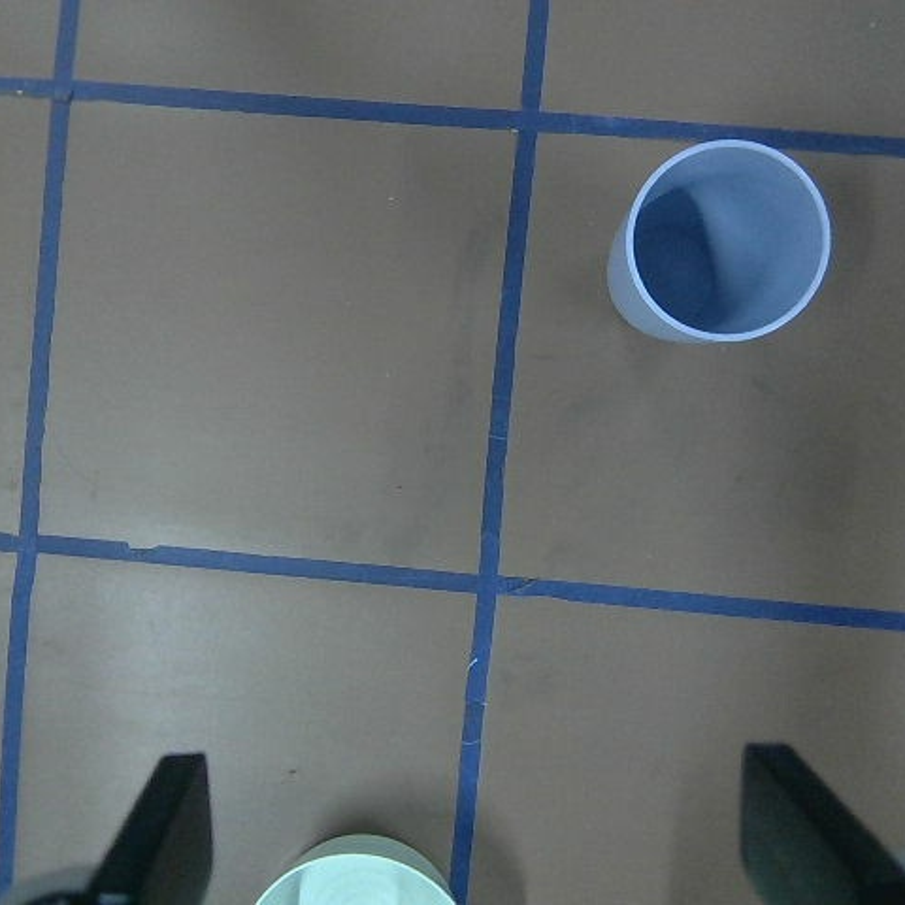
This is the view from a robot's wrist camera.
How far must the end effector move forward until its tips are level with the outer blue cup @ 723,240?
0.274 metres
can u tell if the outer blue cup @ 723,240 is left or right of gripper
right
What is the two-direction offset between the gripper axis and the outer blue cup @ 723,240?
right 0.141 metres, up 0.136 metres
